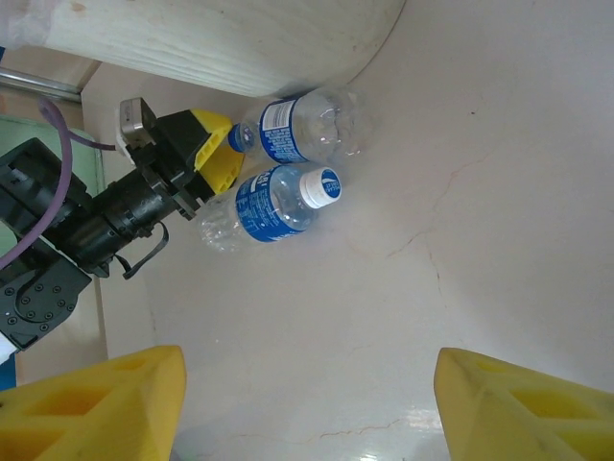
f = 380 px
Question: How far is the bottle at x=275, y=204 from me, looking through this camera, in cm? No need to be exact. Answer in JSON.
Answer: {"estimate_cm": 32}

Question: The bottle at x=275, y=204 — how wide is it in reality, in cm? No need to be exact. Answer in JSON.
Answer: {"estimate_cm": 6}

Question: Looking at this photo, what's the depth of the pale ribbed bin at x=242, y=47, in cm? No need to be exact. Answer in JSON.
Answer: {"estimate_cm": 25}

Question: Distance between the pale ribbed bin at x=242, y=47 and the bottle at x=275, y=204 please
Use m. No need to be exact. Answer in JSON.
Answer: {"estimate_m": 0.12}

